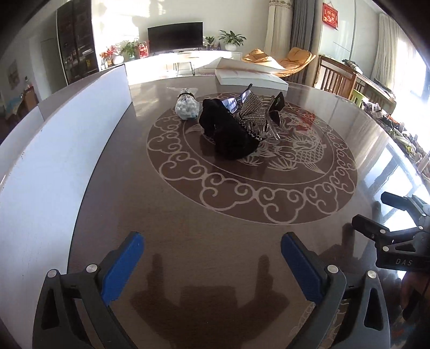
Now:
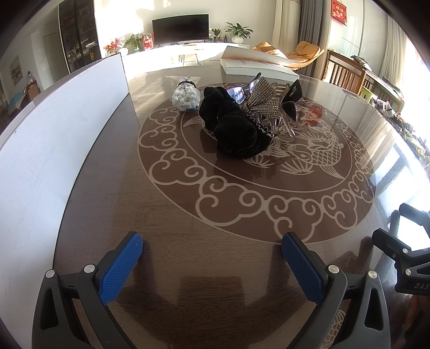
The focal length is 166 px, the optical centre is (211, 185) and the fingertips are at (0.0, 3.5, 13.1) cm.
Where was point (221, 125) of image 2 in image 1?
[218, 132]
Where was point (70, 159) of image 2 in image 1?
[85, 160]
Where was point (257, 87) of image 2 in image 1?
[247, 100]
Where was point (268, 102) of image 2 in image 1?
[256, 111]
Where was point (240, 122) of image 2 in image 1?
[234, 129]
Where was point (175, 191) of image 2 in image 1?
[181, 185]
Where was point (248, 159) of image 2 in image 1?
[240, 159]
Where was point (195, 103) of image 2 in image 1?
[194, 112]
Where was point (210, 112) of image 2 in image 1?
[208, 121]
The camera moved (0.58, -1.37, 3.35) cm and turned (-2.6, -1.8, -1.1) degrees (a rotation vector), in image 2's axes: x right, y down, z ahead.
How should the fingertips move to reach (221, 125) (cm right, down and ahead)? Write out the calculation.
Same point in image 1: (218, 132)
Lens distortion: small
With the camera's turn undone = (218, 132) rotated by (2.6, 1.8, 1.1) degrees = (224, 124)
Disparity in x = 224 - 221 = 3 px, too small to triangulate
Depth by eye ~ 15.1 cm
Right of the camera ~ 1.0 cm
Down from the camera ~ -5.7 cm
Offset = (right, down, depth) - fingertips = (1.0, -5.7, 15.1) - (0.0, 3.5, 13.1) = (1.0, -9.2, 2.0) cm
Would closing now pinch that exact spot? no
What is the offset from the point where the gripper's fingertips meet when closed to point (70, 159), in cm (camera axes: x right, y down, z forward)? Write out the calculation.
Same point in image 1: (85, 160)
Lens distortion: too large to triangulate
Depth by eye ~ 14.1 cm
Right of the camera ~ -16.6 cm
Down from the camera ~ -3.1 cm
Offset = (right, down, depth) - fingertips = (-16.6, -3.1, 14.1) - (0.0, 3.5, 13.1) = (-16.6, -6.6, 1.0) cm
Would closing now pinch that exact spot? no
